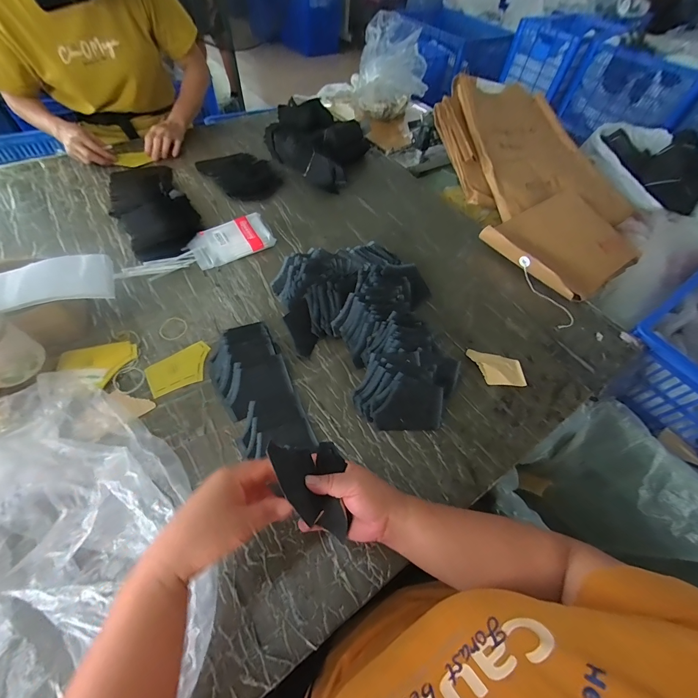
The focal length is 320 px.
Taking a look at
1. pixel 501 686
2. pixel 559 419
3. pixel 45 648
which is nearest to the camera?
pixel 501 686

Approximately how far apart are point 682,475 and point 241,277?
35.59 inches

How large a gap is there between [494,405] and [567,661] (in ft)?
1.145

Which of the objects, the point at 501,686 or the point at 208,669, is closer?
the point at 501,686

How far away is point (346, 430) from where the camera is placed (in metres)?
0.490

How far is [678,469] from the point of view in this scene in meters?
0.573

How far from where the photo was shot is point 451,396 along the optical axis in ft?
1.730

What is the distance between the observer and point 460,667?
229 mm

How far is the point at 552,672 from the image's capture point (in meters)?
0.205

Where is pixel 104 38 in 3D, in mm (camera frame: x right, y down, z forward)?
(-581, -738, 757)

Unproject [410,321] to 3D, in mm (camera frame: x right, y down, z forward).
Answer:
(105, -47, 547)

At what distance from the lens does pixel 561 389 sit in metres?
0.547

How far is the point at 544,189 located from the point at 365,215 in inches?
18.91

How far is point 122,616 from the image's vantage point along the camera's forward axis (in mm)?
235

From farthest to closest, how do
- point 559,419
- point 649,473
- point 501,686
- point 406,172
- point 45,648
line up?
point 406,172 > point 649,473 > point 559,419 > point 45,648 > point 501,686

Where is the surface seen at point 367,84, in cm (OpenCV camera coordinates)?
(5.7, -82.4, 99.6)

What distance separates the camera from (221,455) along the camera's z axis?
1.525 feet

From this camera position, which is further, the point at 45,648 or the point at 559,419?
the point at 559,419

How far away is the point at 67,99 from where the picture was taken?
82.3 cm

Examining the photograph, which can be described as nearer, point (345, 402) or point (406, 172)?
point (345, 402)

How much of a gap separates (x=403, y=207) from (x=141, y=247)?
0.610 meters

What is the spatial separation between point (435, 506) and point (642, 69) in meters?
2.274

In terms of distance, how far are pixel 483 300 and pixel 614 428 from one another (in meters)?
0.353
